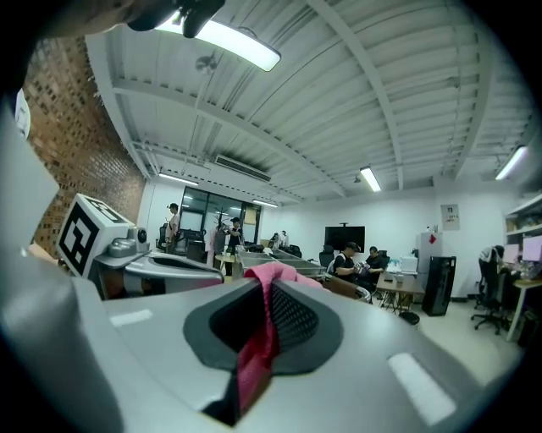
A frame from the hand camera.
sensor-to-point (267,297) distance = 9.4 cm
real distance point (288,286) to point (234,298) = 4.0 cm
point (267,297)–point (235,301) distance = 3.6 cm
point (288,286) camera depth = 8.6 cm
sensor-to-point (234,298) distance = 6.8 cm
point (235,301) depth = 6.8 cm
